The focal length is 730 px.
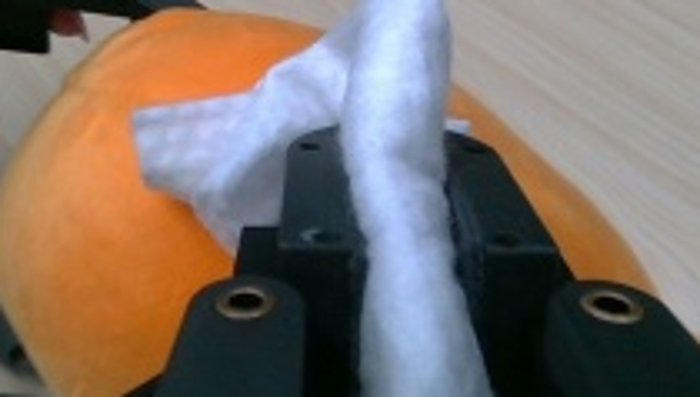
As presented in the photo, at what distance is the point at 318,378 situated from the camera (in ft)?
0.25

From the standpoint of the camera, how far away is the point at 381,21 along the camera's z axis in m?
0.10

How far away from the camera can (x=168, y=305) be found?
107 mm

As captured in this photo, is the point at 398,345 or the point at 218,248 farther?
the point at 218,248

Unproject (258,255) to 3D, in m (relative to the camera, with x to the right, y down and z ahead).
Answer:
(-0.010, 0.006, 0.081)

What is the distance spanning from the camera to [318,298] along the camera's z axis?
7.5cm

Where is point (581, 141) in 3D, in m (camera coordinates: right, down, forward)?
(0.088, -0.022, 0.279)

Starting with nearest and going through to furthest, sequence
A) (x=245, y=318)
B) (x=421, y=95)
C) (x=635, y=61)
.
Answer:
(x=245, y=318) → (x=421, y=95) → (x=635, y=61)

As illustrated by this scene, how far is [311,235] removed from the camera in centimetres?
7.6

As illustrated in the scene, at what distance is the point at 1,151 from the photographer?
0.948 ft

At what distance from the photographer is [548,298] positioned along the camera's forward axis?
72 mm

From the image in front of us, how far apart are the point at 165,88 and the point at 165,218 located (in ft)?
0.08

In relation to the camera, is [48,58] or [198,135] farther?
[48,58]

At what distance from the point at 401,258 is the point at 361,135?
1.8 cm

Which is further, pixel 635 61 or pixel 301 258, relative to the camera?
pixel 635 61

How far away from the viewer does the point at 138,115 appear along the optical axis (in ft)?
0.38

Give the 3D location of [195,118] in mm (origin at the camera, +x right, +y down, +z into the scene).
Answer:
(-25, -13, 113)

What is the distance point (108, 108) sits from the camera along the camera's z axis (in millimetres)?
121

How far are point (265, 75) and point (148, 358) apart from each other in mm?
48

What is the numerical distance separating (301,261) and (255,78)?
5.7 centimetres

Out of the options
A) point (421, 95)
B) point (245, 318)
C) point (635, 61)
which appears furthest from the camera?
point (635, 61)

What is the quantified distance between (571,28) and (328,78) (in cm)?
23.7
